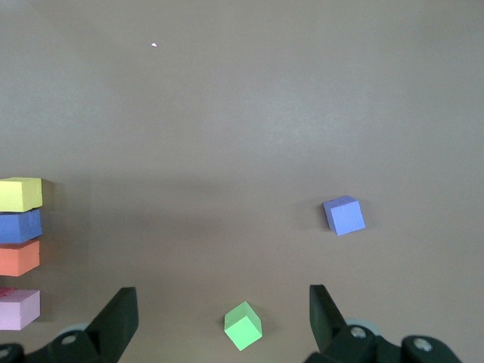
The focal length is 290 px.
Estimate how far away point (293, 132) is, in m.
0.622
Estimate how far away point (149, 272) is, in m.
0.668
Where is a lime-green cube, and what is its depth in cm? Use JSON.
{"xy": [243, 326], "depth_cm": 62.2}
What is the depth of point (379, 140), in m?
0.622
